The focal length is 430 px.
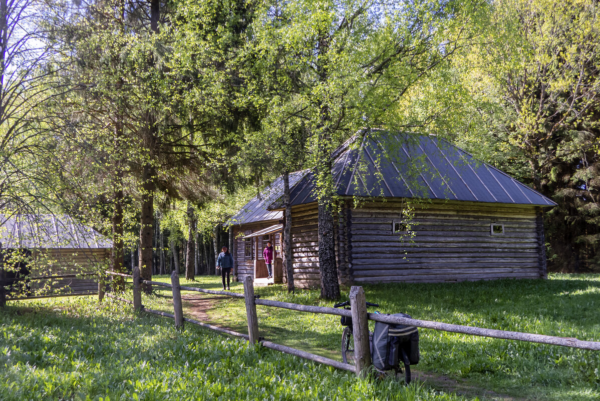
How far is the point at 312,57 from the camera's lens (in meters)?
12.3

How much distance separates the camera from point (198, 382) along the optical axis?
4992mm

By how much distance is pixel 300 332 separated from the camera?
933cm

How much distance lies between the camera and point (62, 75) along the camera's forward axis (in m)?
10.9

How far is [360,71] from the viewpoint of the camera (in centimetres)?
1090

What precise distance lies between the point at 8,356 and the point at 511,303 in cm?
1198

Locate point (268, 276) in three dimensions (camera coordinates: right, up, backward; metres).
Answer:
(-1.58, -3.82, -21.55)

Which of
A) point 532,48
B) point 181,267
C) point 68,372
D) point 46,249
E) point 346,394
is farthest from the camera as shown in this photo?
point 181,267

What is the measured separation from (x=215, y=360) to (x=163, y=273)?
4754cm

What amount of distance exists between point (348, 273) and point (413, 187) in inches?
157

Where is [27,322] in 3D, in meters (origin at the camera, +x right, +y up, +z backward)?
(-6.03, -2.69, -9.43)

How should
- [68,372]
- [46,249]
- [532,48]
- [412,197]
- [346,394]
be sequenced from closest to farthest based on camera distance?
[346,394] → [68,372] → [46,249] → [412,197] → [532,48]

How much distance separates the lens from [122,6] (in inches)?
582

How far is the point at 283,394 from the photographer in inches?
181

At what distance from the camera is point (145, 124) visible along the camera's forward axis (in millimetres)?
14023

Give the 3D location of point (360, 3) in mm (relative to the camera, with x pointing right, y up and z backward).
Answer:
(1738, 5669, -12281)

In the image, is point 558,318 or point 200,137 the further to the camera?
point 200,137

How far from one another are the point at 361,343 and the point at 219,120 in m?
10.3

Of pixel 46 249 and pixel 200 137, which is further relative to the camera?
pixel 200 137

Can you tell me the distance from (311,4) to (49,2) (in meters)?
6.56

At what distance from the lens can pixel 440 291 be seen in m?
14.3

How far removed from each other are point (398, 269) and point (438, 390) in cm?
1130

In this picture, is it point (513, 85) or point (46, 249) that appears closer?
point (46, 249)
